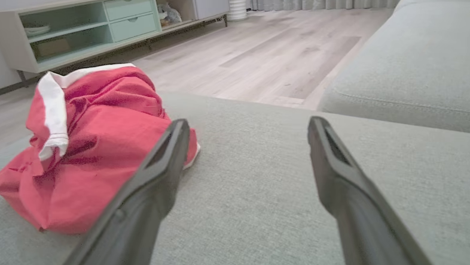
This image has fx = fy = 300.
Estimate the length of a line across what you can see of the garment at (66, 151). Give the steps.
Real size ~ 20.3 cm
Opposite edges: (19, 214), (134, 65)
Apparent size = sqrt((134 - 19)**2 + (214 - 65)**2) = 188 px
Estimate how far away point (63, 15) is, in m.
2.014
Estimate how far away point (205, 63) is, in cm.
198.2
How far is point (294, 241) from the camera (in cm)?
22.3
